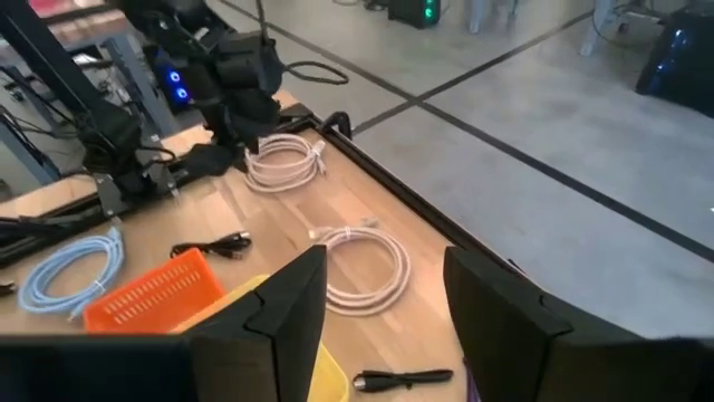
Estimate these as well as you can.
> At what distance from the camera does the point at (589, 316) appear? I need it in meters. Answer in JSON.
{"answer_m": 0.07}
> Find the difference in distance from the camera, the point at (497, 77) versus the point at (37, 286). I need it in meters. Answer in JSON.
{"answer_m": 2.05}
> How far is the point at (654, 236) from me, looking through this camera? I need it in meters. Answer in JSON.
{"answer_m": 1.52}
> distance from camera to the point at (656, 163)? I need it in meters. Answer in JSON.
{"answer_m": 1.83}
